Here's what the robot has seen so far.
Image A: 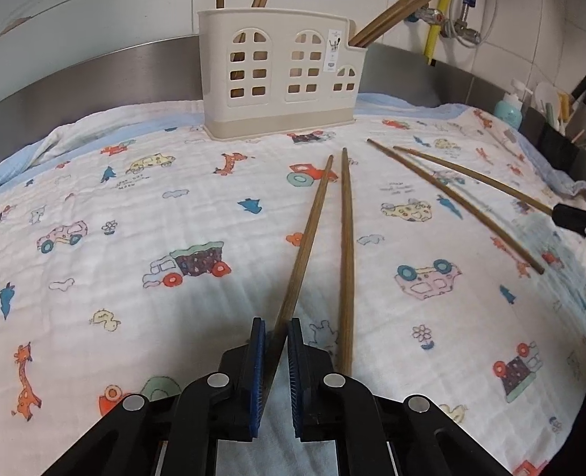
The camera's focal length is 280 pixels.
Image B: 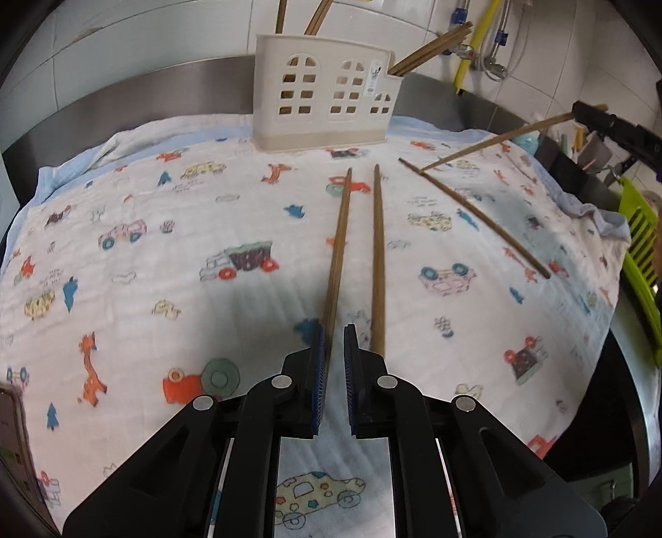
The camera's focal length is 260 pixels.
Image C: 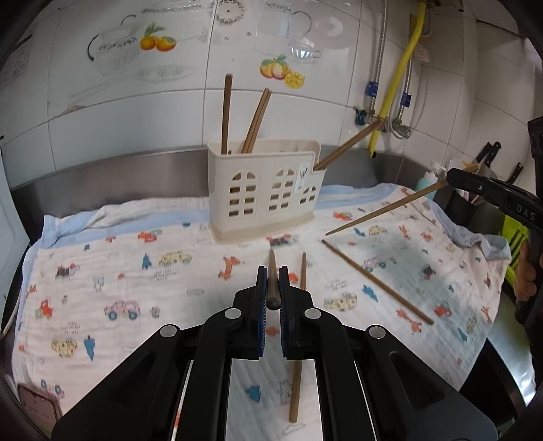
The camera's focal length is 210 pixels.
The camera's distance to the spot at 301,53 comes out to 13 inches.
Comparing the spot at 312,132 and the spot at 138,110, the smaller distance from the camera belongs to the spot at 138,110.
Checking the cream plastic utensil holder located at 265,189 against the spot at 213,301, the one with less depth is the spot at 213,301.
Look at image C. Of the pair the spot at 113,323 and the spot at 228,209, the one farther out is the spot at 228,209.
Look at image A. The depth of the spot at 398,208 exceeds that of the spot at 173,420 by 6 inches.
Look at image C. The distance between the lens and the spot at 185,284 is 10 inches.
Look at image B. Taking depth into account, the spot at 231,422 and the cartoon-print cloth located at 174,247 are 6 inches apart.
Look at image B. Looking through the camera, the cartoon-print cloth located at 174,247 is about 6 inches away.
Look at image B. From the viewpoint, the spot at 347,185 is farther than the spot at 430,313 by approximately 3 inches.
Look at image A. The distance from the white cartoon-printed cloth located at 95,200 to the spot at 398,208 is 10 inches.
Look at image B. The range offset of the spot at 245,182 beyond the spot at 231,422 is 6 inches.
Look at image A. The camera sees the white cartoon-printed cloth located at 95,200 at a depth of 8 inches.
